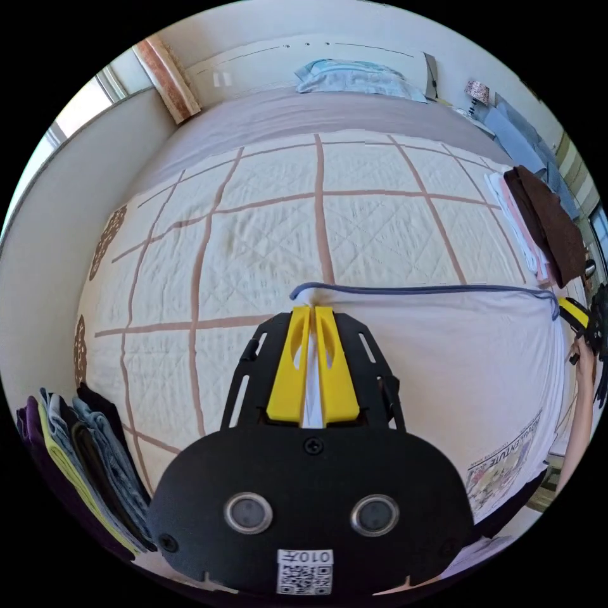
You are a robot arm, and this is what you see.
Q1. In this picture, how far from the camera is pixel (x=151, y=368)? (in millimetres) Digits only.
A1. 200

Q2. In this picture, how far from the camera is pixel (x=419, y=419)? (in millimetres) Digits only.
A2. 146

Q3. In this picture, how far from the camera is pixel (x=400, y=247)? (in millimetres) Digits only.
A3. 200

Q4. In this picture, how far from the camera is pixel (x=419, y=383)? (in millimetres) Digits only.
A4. 157

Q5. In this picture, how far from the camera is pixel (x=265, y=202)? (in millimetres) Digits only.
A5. 244

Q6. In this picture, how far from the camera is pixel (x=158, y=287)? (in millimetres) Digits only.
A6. 232

